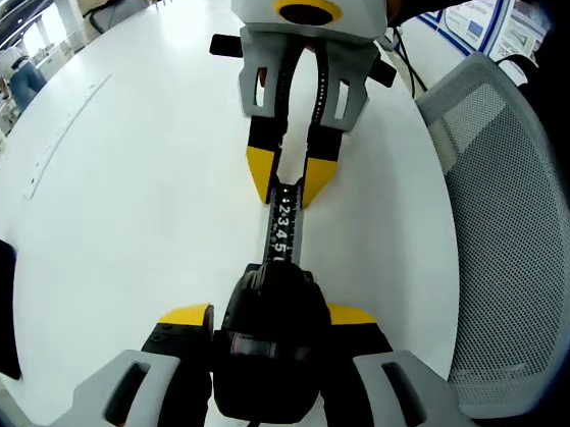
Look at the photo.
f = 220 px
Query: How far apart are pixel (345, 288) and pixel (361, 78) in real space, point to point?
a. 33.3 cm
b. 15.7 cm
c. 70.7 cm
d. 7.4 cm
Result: b
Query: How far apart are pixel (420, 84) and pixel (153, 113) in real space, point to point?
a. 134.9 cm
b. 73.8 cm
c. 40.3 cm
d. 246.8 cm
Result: d
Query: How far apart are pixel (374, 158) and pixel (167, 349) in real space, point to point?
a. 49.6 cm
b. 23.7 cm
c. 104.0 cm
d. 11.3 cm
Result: b
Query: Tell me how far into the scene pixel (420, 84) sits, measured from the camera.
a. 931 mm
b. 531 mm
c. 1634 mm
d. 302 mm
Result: c
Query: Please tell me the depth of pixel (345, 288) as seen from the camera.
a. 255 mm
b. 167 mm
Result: b
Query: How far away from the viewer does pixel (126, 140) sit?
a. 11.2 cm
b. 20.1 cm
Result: b
